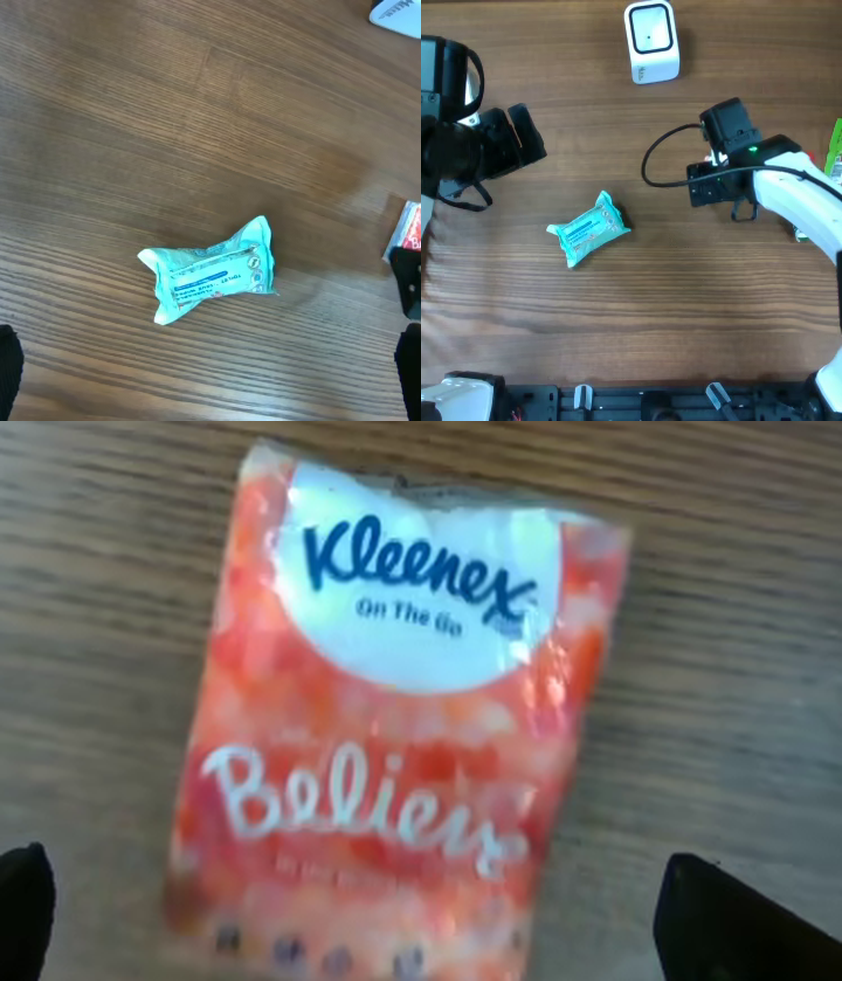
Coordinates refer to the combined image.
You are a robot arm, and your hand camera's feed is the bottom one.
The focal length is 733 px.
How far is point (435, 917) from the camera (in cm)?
9.9
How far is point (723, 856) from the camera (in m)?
0.130
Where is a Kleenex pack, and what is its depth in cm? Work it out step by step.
Location: (394, 723)
Edges: (199, 695), (569, 777)
Size in pixels = √((569 - 199)² + (777 - 695)²) = 379 px
Physical size ≈ 5.0 cm
Depth = focal length · physical size / size in pixels = 733 · 5.0 / 379 = 9.7 cm
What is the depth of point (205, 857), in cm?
9.8
